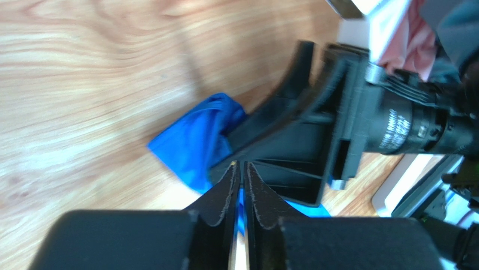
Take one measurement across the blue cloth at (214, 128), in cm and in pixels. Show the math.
True size ≈ 8.3 cm
Edge pixels: (173, 171), (238, 104)
Apparent size = √((238 − 173)² + (171 − 104)²) = 93 px
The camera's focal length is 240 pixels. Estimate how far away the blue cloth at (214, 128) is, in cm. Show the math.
Distance from the camera = focal length × true size ÷ apparent size = 240 × 8.3 ÷ 93 = 21.4 cm
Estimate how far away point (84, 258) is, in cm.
2.9
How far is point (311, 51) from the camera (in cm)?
19.4
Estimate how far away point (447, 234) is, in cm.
39.4
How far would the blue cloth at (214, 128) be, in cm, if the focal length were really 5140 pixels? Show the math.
Distance from the camera = focal length × true size ÷ apparent size = 5140 × 8.3 ÷ 93 = 458.7 cm
